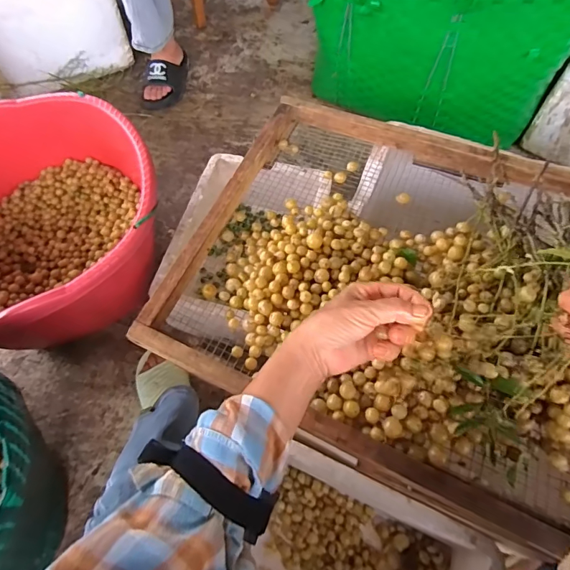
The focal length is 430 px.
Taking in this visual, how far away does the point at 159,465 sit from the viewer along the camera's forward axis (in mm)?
340

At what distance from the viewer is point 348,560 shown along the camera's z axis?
678mm

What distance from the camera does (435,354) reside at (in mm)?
422

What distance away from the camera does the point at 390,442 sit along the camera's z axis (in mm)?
460

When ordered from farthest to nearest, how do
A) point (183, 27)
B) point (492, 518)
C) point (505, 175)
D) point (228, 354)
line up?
point (183, 27) → point (505, 175) → point (228, 354) → point (492, 518)

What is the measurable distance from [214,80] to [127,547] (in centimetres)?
116.7

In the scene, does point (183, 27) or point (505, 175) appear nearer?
point (505, 175)

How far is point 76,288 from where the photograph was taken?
0.58 m

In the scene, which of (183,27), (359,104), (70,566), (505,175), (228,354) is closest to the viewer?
(70,566)

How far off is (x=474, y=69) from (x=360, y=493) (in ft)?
2.48

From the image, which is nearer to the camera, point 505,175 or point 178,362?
point 178,362

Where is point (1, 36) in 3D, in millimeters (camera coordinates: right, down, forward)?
(-726, -631, 945)

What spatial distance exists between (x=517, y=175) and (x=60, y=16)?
1103mm

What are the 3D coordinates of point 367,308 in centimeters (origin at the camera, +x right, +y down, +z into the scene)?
(6.9, 1.7, 38.1)

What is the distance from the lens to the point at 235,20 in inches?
51.23

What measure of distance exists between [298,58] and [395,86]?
0.47 meters

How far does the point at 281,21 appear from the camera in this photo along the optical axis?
1.30m

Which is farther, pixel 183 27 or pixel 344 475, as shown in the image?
pixel 183 27

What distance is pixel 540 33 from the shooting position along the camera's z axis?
28.70 inches

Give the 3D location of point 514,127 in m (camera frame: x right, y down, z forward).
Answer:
(0.520, -0.367, 0.995)

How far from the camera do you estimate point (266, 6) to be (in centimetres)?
133.2

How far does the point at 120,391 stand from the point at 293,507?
365mm

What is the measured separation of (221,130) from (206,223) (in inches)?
24.39
